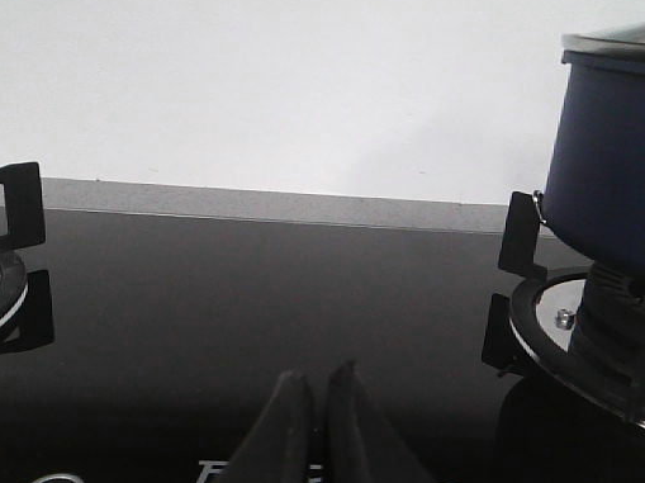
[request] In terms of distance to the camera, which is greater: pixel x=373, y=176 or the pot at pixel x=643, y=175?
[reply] pixel x=373, y=176
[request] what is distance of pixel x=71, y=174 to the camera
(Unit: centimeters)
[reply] 54.6 cm
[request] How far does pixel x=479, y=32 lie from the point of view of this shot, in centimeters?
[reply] 51.6 cm
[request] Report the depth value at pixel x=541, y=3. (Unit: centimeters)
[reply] 51.0 cm
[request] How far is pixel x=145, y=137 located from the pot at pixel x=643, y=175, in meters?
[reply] 0.406 m
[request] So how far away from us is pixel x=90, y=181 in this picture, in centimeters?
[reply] 54.7 cm
